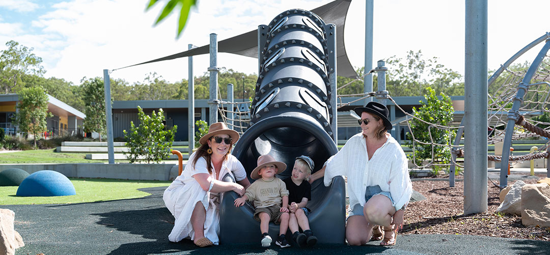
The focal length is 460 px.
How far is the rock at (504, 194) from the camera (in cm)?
659.8
